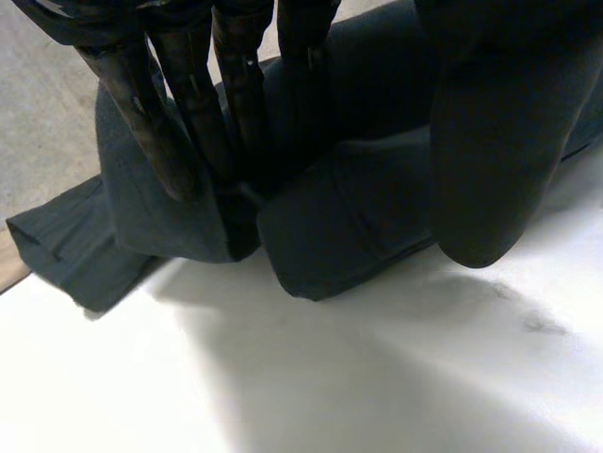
Prompt: Report the depth value at the spot at pixel (109, 301).
Response: approx. 23.5 cm

Prompt: So which is further, the spot at pixel (22, 263) or the spot at pixel (196, 377)?
Response: the spot at pixel (22, 263)

Prompt: Estimate the distance from the camera to the spot at pixel (41, 64).
Response: approx. 55.7 cm

Prompt: Based on this photo, what's the distance between the spot at pixel (11, 109) and the spot at pixel (109, 301)?
Response: approx. 49.2 cm

Prompt: Guess how far the spot at pixel (37, 30) is from the lens.
Response: approx. 54.8 cm

